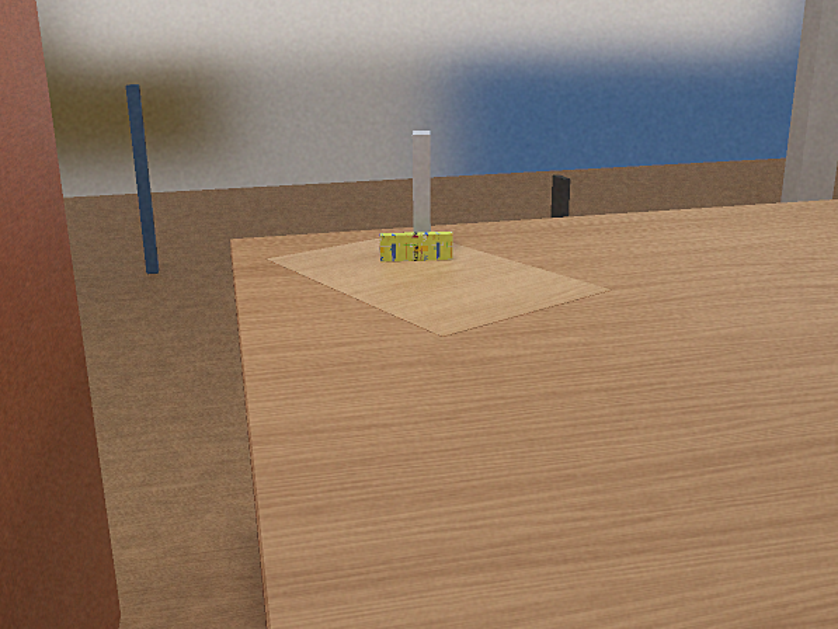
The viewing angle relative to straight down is 71°.
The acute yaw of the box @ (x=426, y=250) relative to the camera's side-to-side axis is 4°.
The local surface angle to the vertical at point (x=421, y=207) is 0°.
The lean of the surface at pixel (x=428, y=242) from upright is 2°.
